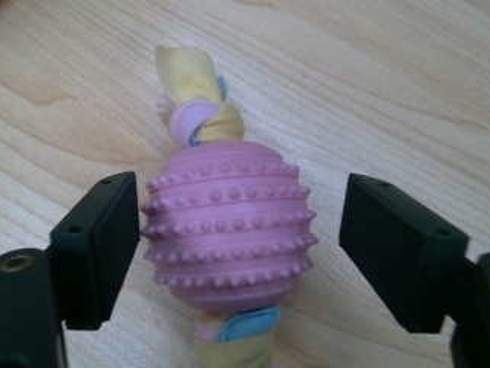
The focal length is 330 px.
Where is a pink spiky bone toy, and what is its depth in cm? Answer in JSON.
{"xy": [227, 210], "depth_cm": 8.5}
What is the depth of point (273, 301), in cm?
8.7
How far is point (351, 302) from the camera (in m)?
0.131
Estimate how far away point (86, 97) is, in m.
0.155
